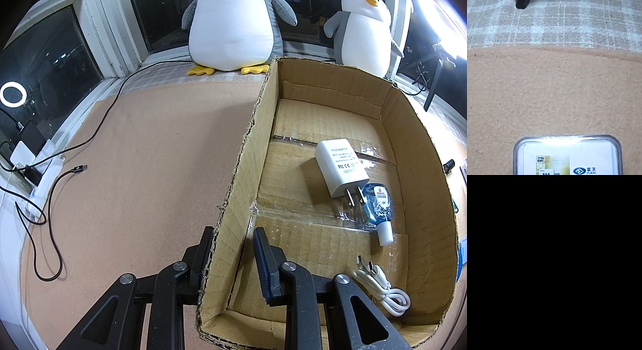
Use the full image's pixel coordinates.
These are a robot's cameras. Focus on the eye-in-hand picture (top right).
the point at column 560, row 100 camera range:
161 millimetres
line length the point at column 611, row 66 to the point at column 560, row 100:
55 millimetres
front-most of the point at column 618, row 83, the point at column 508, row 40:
the point at column 618, row 83
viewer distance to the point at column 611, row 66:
174 millimetres
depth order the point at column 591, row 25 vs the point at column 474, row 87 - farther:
the point at column 591, row 25
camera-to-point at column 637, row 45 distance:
185 millimetres
